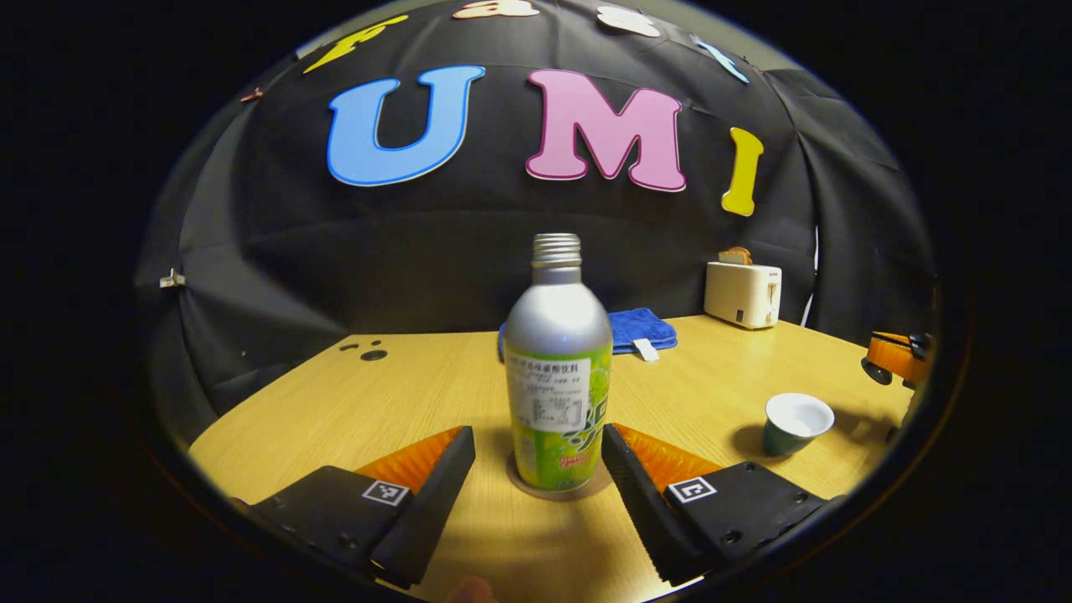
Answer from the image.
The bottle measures 6 centimetres across.
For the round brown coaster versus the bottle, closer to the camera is the bottle.
